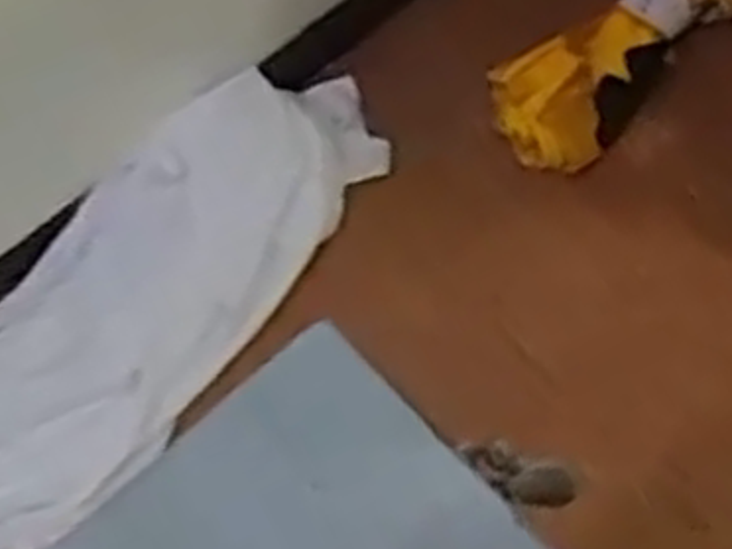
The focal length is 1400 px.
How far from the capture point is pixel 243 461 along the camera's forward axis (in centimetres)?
68.1

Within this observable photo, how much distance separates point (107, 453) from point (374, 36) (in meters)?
0.57

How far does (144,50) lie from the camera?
63.63 inches

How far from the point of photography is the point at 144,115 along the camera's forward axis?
5.544 ft

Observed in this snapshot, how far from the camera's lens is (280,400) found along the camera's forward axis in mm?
690

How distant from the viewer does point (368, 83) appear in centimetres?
165.8

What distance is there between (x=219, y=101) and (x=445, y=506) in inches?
39.05

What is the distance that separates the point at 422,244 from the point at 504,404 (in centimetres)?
22.7

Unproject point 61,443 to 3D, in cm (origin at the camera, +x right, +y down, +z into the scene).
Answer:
(-30.1, 17.2, 150.4)

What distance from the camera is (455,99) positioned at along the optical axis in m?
1.63

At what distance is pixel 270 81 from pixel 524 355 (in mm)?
431

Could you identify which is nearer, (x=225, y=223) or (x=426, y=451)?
(x=426, y=451)

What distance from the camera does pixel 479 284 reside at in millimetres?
1480

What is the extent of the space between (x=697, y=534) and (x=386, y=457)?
0.72 m

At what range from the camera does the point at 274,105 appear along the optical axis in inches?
62.84

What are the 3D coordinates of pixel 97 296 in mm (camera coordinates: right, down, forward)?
(-278, 23, 1565)

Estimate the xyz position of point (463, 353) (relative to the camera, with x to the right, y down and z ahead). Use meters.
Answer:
(0.100, 0.080, 1.429)

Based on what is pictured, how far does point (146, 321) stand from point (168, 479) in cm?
88.1

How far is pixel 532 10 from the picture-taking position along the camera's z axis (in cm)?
165.5
